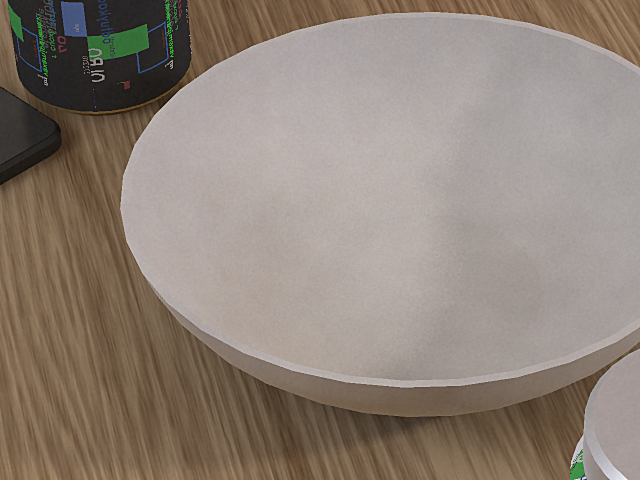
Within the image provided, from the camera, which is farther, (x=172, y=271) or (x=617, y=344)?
(x=172, y=271)

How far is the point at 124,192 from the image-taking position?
815 mm

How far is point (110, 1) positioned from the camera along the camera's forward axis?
2.937 ft

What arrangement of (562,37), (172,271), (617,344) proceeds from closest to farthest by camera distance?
(617,344)
(172,271)
(562,37)

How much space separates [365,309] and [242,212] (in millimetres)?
59

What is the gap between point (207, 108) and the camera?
0.863 m

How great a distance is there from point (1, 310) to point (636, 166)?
220 millimetres

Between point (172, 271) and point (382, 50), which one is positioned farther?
point (382, 50)

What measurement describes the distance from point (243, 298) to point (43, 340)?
6.8cm

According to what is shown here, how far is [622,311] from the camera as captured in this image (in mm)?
813

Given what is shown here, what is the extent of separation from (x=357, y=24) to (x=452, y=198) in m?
0.070

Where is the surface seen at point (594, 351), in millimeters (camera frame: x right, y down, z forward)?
(82, 33, 747)

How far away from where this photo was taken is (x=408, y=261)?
854 mm

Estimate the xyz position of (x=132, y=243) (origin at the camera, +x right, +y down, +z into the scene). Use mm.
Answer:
(-59, 1, 794)

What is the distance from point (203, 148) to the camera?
0.860 metres

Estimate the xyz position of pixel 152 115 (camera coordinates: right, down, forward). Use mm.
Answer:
(-62, -46, 930)

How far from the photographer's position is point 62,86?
920 millimetres

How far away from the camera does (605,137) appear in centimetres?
86.5

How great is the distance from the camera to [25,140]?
907 mm

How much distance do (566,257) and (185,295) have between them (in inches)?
5.25

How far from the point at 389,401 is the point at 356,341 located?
0.254ft

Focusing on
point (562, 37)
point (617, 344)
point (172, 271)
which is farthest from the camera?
point (562, 37)

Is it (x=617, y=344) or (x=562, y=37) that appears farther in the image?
(x=562, y=37)
